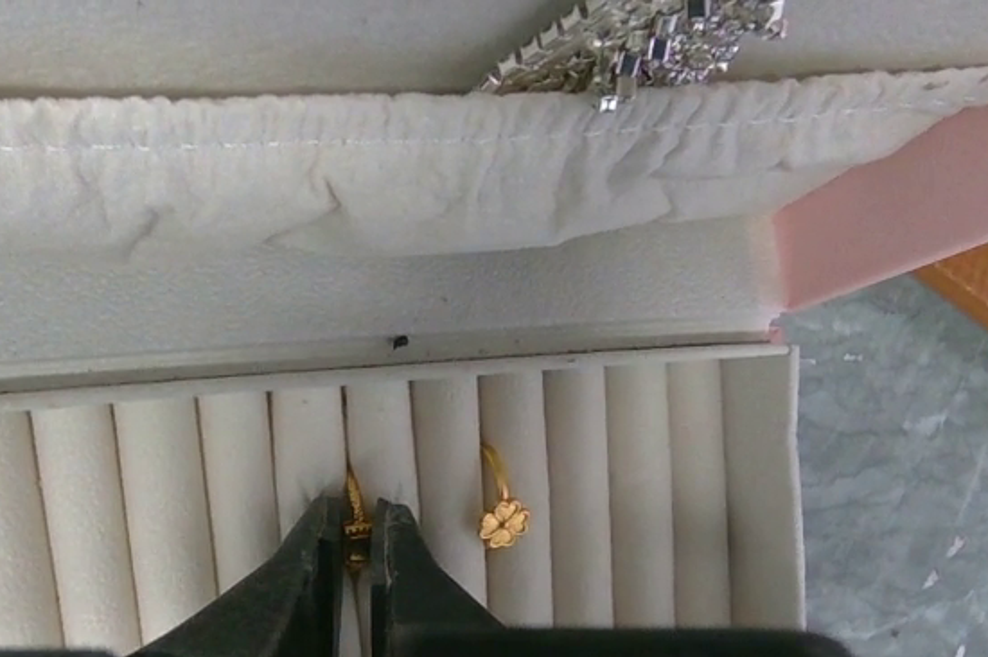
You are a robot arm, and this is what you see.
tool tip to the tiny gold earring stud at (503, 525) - 2.7 centimetres.
